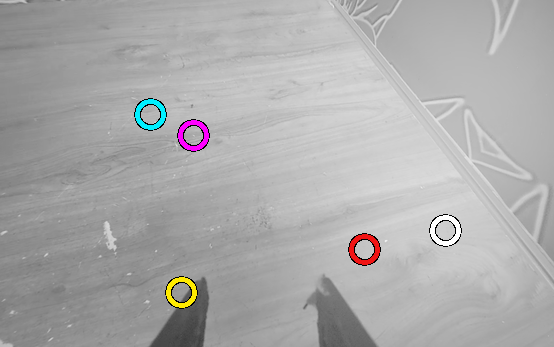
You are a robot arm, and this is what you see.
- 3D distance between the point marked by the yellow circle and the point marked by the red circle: 17 cm
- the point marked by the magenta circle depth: 28 cm
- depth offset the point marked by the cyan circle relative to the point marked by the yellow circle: 8 cm
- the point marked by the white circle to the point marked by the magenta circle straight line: 28 cm
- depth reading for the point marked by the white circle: 26 cm
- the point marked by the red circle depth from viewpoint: 24 cm
